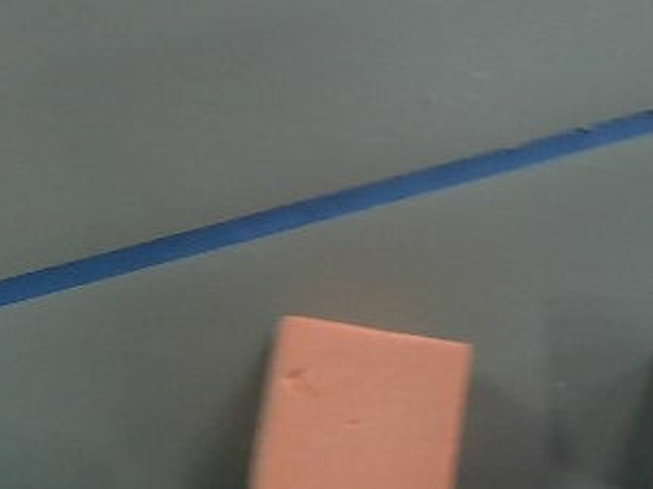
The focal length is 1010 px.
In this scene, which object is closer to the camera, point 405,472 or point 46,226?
point 405,472

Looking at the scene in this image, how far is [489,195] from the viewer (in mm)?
404

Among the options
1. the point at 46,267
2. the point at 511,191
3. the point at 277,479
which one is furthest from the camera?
the point at 511,191

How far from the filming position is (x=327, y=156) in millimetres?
398

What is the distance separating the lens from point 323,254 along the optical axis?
39.3 centimetres

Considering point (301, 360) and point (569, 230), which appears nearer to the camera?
point (301, 360)

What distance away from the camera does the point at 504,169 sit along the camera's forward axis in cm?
40.6

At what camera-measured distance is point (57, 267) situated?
38.1 centimetres

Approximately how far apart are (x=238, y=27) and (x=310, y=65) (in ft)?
0.106

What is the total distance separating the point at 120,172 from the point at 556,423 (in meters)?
0.196

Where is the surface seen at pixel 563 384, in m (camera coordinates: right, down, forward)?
(0.093, 0.055, 0.398)

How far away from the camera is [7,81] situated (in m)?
0.387

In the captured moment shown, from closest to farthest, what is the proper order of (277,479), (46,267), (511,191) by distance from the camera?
(277,479), (46,267), (511,191)

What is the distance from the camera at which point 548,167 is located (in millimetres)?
408

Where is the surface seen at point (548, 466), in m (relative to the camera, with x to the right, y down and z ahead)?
(0.086, 0.086, 0.393)

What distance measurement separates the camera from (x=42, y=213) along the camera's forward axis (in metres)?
0.382

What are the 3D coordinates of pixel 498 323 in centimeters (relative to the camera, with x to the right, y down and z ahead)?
(6.7, 3.1, 39.8)

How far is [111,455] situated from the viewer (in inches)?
14.74

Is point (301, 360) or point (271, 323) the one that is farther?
point (271, 323)

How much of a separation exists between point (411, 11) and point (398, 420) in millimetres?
171

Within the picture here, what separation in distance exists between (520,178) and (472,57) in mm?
53

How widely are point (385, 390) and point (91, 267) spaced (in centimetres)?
12.6

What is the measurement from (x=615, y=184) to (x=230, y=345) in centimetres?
16.8
